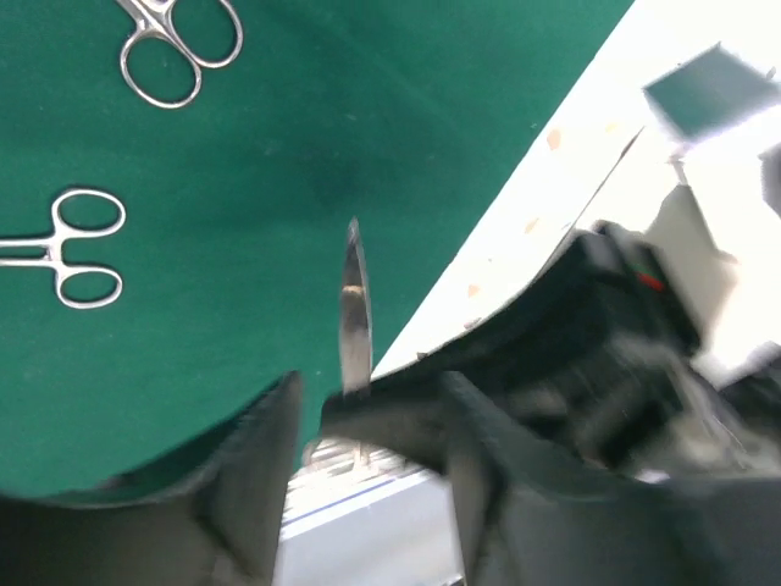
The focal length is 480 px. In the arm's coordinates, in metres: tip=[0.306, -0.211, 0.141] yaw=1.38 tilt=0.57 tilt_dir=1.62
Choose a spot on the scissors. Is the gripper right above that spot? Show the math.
Scissors: at (64, 232)
Spot straight below the gripper: (240, 201)
Error right in the image ~ -0.073 m
Error up in the image ~ 0.008 m (as if seen from straight overhead; perspective puts the point's pixel below the landing spot)
Image right, in the arm's axes = (cos(yaw), sin(yaw)) = (cos(1.38), sin(1.38)) = (0.190, 0.982)
Image up, in the arm's axes = (-sin(yaw), cos(yaw)) = (-0.982, 0.190)
Move = error right * image right + error up * image up = -0.073 * (0.190, 0.982) + 0.008 * (-0.982, 0.190) = (-0.022, -0.070) m
Goal = tip + move = (0.306, -0.211) + (-0.022, -0.070) = (0.284, -0.281) m
Distance to move = sqrt((-0.022)**2 + (-0.070)**2) = 0.073 m
Lined up (within 0.02 m)? 0.073 >= 0.02, so no
